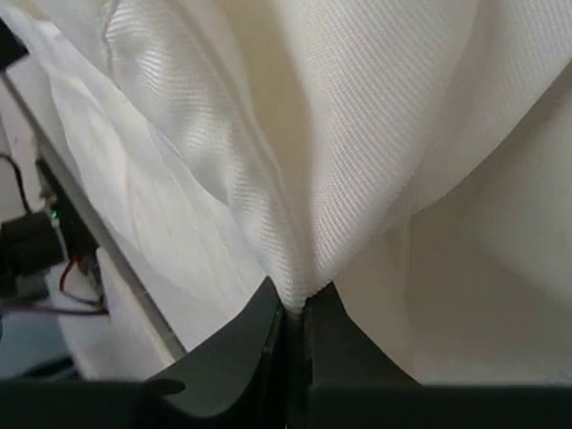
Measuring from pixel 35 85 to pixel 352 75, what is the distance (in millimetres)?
550

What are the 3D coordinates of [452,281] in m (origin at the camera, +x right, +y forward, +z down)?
(0.045, 0.159, 0.018)

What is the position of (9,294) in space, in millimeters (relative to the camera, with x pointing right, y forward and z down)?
(-271, 602, 79)

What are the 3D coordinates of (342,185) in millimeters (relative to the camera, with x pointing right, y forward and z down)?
(12, 122, -6)

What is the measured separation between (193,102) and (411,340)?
105mm

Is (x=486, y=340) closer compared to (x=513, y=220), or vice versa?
(x=513, y=220)

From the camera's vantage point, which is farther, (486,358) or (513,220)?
(486,358)

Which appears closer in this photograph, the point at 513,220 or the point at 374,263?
the point at 513,220

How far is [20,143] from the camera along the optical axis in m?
0.788

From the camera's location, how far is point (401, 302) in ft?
0.574

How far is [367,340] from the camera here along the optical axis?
0.094 meters

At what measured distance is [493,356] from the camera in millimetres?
154

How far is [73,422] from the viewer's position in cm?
3.3

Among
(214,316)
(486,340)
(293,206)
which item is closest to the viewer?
(293,206)

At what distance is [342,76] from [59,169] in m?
0.546

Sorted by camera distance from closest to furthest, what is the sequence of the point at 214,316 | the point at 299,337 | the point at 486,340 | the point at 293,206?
the point at 299,337, the point at 293,206, the point at 486,340, the point at 214,316

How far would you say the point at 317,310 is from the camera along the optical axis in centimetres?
10.8

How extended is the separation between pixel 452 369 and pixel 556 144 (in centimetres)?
8.1

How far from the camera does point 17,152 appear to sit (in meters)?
0.840

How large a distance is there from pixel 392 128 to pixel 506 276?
1.99 inches

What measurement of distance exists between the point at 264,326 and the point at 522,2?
0.236 ft

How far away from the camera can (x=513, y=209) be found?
0.434ft

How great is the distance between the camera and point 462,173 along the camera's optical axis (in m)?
0.127
